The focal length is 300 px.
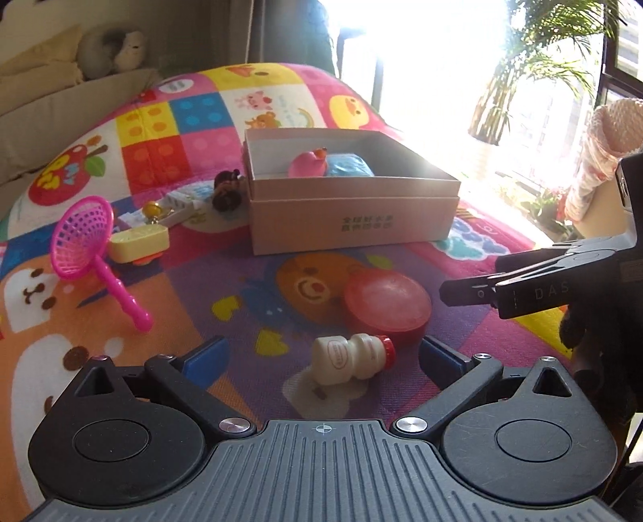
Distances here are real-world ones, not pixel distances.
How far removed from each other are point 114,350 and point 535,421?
8.65 inches

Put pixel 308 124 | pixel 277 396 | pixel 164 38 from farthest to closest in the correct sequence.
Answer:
pixel 164 38, pixel 308 124, pixel 277 396

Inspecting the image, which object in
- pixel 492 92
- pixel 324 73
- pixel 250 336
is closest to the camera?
pixel 250 336

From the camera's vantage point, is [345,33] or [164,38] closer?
[164,38]

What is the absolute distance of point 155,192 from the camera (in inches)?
13.86

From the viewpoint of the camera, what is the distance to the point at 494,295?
0.530ft

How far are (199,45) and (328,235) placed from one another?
49.61 inches

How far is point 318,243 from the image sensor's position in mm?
260

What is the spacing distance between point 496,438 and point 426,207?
244 millimetres

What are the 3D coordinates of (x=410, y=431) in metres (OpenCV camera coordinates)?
(0.020, 0.038, 0.059)

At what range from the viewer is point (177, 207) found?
29.9 cm

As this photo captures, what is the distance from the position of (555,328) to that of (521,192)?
1775 millimetres

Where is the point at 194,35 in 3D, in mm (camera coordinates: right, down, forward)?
(-556, -1000, 930)

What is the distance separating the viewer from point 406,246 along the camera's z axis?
0.937 ft

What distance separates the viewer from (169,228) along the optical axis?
28.2 centimetres

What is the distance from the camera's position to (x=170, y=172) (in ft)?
1.264

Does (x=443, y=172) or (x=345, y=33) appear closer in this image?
(x=443, y=172)

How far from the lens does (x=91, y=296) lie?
193 mm

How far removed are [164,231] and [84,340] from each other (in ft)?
0.380

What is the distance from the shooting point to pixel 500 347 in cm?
18.7

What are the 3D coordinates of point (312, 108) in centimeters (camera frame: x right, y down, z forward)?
(-1.9, -32.7, 56.9)

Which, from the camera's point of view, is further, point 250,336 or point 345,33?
point 345,33

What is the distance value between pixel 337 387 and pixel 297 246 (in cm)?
13.2
